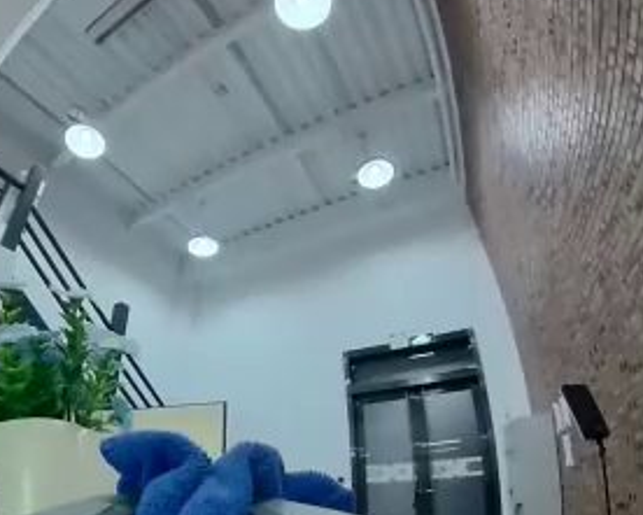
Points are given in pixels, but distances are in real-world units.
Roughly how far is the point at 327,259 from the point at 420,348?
7.107 ft

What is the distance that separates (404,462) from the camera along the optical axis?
179.40 inches

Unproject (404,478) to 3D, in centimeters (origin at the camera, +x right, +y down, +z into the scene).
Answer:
(131.2, 290.7, 443.4)

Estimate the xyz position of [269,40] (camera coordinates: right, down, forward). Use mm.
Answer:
(-501, -2808, 4377)

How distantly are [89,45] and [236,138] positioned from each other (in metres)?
2.52

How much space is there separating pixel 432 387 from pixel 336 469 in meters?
1.77

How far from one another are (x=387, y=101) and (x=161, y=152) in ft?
11.48

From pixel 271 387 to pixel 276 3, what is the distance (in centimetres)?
510.7

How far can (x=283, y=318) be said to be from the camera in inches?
239.29

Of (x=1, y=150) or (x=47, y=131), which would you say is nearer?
(x=1, y=150)

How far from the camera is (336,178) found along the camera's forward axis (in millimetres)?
6409

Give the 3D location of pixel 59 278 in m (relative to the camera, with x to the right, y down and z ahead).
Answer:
(-2.737, 0.130, 3.049)

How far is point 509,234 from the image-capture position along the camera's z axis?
4.32m

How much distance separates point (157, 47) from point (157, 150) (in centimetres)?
167.0

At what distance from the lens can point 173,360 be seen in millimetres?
5867

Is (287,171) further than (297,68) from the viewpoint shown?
Yes

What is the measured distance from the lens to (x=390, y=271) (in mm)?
5969

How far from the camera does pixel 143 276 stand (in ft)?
19.16

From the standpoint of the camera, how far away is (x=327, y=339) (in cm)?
567.8

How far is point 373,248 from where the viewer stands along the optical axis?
6.25 m

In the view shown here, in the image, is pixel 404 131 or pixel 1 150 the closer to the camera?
pixel 1 150
